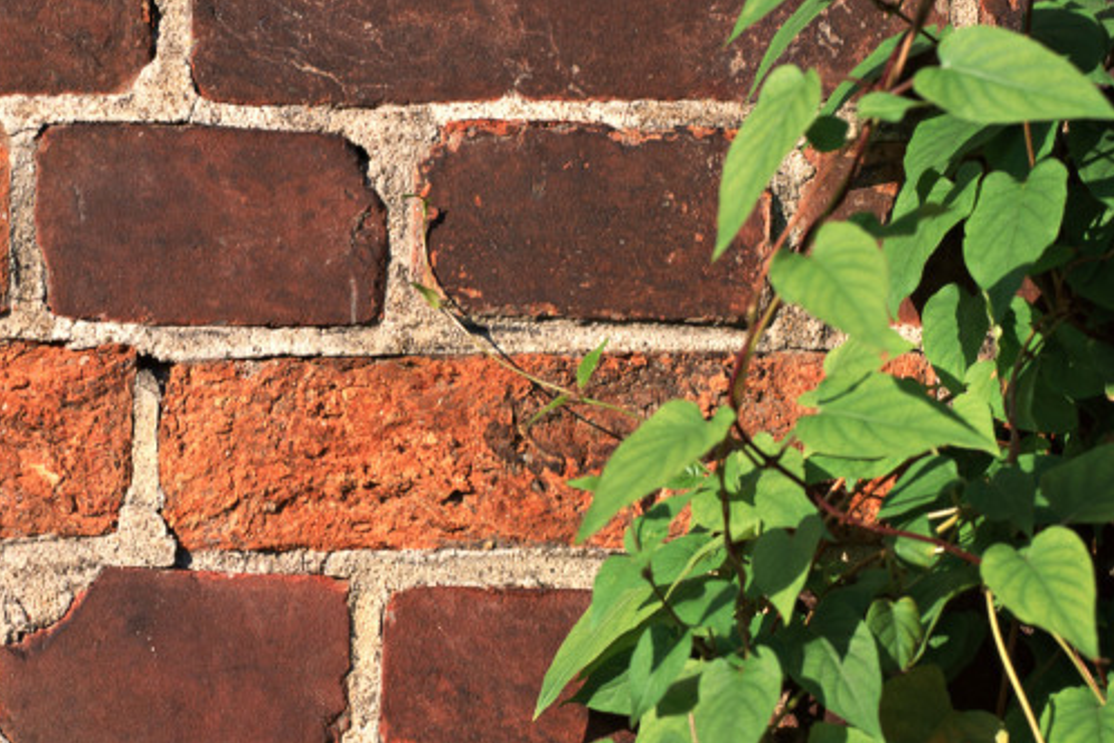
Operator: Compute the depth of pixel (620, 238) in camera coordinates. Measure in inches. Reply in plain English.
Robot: About 32.1 inches.
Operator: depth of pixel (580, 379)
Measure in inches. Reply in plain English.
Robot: Maybe 31.8 inches.
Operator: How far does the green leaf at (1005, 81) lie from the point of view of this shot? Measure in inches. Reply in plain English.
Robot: The green leaf at (1005, 81) sits about 25.3 inches away.
